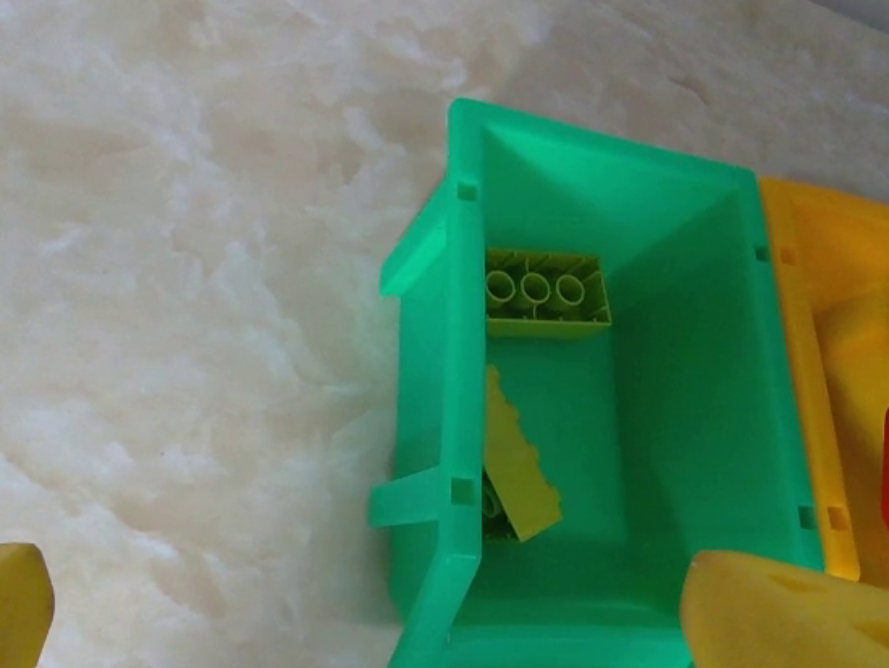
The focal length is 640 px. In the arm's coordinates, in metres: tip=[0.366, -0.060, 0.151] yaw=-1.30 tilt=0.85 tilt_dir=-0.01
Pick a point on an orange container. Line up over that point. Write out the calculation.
Orange container: pixel (830, 236)
Spot straight below the gripper: (243, 581)
Offset right in the image: about 0.215 m
Offset up in the image: about 0.131 m
Image right, in the arm's axes = (cos(yaw), sin(yaw)) = (cos(-1.30), sin(-1.30)) = (0.267, -0.964)
Image up, in the arm's axes = (-sin(yaw), cos(yaw)) = (0.964, 0.267)
Move = offset right * image right + offset up * image up = 0.215 * (0.267, -0.964) + 0.131 * (0.964, 0.267) = (0.184, -0.172) m
Target = tip + move = (0.366, -0.060) + (0.184, -0.172) = (0.550, -0.232) m
Distance to move = sqrt(0.184^2 + (-0.172)^2) = 0.252 m
Lined up already (within 0.02 m)? 0.252 >= 0.02, so no
